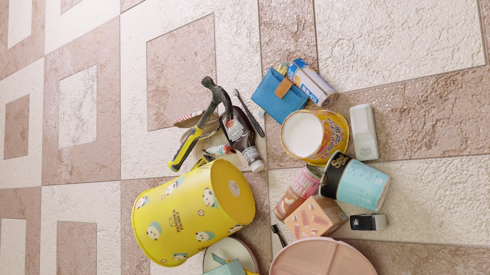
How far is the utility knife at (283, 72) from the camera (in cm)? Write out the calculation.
Opposite edges: (285, 61), (260, 118)
Actual size parallel to the image plane ≈ 16.6 cm
Apparent size = sqrt((285 - 260)^2 + (118 - 61)^2) = 62 px
Focal length ≈ 350 px
Distance = focal length * actual size / apparent size = 350 * 16.6 / 62 = 93.7 cm
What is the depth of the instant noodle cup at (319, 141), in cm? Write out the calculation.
Opposite edges: (280, 138), (349, 137)
Actual size parallel to the image plane ≈ 15.8 cm
Apparent size = sqrt((349 - 280)^2 + (138 - 137)^2) = 69 px
Distance = focal length * actual size / apparent size = 350 * 15.8 / 69 = 80.1 cm
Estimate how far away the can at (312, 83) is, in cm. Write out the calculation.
Opposite edges: (291, 63), (332, 103)
Actual size parallel to the image plane ≈ 13.9 cm
Apparent size = sqrt((332 - 291)^2 + (103 - 63)^2) = 57 px
Distance = focal length * actual size / apparent size = 350 * 13.9 / 57 = 85.4 cm
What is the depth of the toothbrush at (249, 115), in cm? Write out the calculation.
Opposite edges: (233, 89), (263, 137)
Actual size parallel to the image plane ≈ 15.9 cm
Apparent size = sqrt((263 - 233)^2 + (137 - 89)^2) = 57 px
Distance = focal length * actual size / apparent size = 350 * 15.9 / 57 = 97.6 cm
